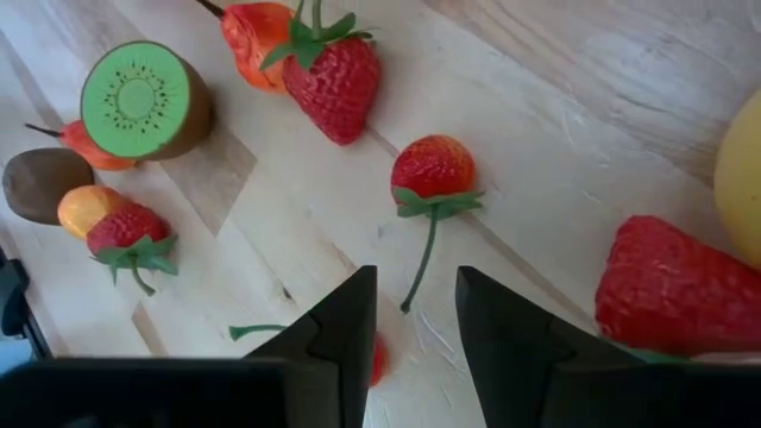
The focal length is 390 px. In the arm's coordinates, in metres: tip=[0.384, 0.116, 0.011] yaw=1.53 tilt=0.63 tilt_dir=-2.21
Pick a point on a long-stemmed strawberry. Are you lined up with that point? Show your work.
Long-stemmed strawberry: pixel (434, 167)
Going straight down, the gripper lands at: (446, 272)
Offset right in the picture ≈ 0.002 m
Offset up in the picture ≈ 0.033 m
Picture right, in the arm's axes = (cos(yaw), sin(yaw)) = (cos(1.53), sin(1.53)) = (0.041, 0.999)
Picture up, in the arm's axes = (-sin(yaw), cos(yaw)) = (-0.999, 0.041)
Move = offset right × picture right + offset up × picture up = 0.002 × (0.041, 0.999) + 0.033 × (-0.999, 0.041) = (-0.033, 0.003) m
New position = tip + move = (0.384, 0.116) + (-0.033, 0.003) = (0.351, 0.119) m
Distance to move = √((-0.033)² + 0.003²) = 0.033 m
Lined up (within 0.02 m)? 0.033 ≥ 0.02, so no
